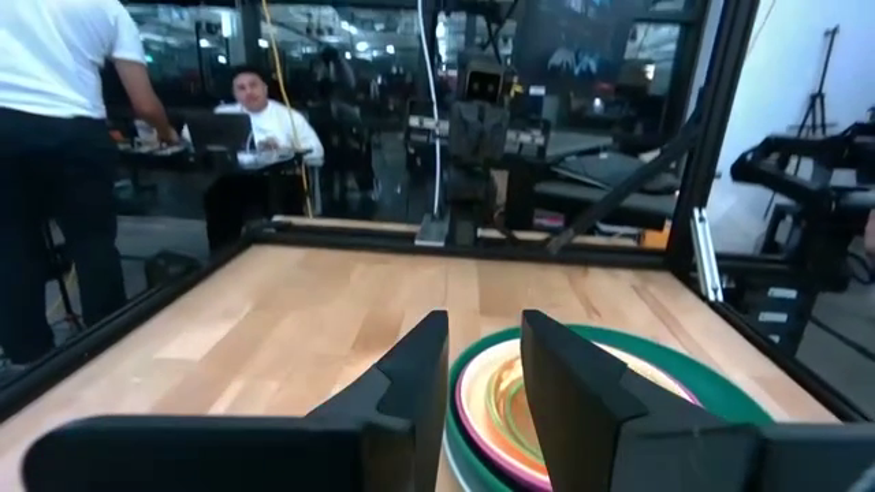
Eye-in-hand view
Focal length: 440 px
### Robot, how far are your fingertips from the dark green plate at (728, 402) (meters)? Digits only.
0.380

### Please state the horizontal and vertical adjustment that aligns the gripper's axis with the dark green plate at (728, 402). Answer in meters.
0.239 to the right, 0.199 down

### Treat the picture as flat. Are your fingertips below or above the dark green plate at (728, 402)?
above

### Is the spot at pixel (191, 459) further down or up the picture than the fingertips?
down

